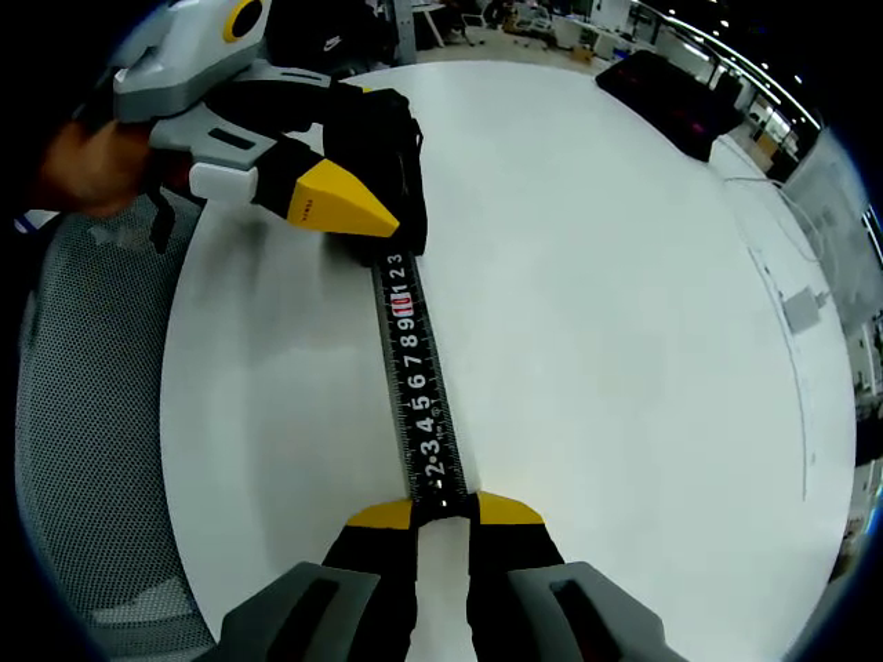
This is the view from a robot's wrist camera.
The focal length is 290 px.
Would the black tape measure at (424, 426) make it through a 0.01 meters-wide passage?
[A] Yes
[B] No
[B] No
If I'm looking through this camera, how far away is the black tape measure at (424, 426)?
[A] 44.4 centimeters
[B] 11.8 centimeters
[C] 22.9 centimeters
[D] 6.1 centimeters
[B] 11.8 centimeters
